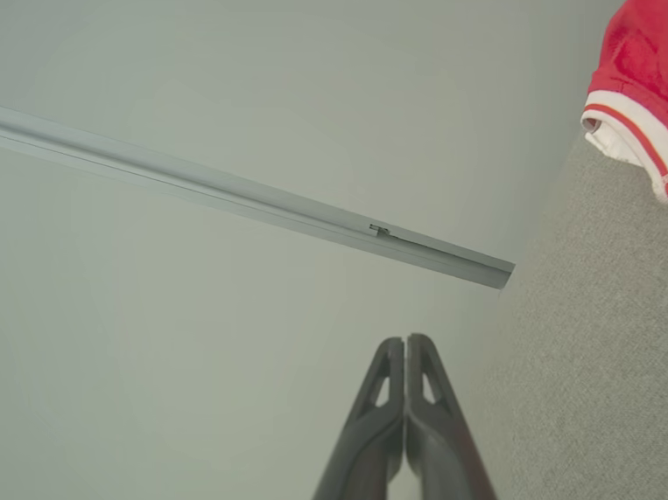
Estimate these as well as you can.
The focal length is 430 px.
The surface at (564, 332) is at a depth of 27 cm.
The distance between the camera and the surface at (163, 31) comes out to 67 cm.
The camera is separated from the surface at (643, 90) by 20 cm.
From where the picture was taken, the surface at (330, 253) is about 77 cm away.
The 3D distance between the surface at (643, 90) and the surface at (599, 434) comes to 18 cm.
The surface at (288, 106) lies at roughly 68 cm from the camera.
The actual distance between the surface at (330, 253) and the surface at (510, 478) is close to 54 cm.
By my estimate, the surface at (510, 478) is 27 cm from the camera.
